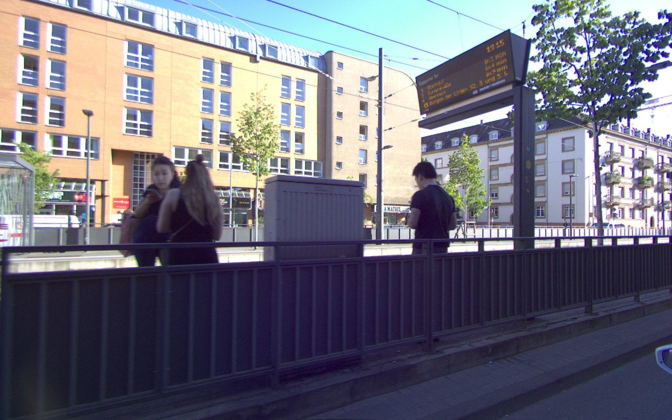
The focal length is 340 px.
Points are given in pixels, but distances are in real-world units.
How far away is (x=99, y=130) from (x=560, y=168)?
5746cm

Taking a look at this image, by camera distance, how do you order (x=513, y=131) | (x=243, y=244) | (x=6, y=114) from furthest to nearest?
(x=6, y=114) > (x=513, y=131) > (x=243, y=244)

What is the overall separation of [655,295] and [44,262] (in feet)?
42.0

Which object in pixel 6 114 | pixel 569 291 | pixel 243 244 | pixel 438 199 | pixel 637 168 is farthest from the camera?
pixel 637 168

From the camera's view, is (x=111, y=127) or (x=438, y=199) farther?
(x=111, y=127)

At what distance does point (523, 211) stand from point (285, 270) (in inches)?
273

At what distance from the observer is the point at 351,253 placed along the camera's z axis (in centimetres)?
274

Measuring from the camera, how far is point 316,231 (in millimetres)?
2602

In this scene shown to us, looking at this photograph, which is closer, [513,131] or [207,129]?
[513,131]

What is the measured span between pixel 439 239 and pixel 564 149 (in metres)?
58.4

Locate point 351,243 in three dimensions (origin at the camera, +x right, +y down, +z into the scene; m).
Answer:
(0.10, 0.24, 2.72)

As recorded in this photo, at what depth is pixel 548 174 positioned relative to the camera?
52544 mm

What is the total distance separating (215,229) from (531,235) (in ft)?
11.0

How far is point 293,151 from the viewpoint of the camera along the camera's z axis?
120ft

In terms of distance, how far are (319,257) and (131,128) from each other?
35.8 metres

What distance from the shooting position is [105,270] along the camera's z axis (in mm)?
9091

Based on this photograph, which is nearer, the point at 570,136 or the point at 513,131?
the point at 513,131

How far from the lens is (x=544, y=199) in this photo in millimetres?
52809

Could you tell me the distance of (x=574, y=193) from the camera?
49.8m

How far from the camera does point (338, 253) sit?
8.85 feet

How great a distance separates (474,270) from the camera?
342 cm

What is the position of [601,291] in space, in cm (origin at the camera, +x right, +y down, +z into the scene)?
(362, 105, 475)

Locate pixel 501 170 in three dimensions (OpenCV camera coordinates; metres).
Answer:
(27.48, -6.71, 58.06)
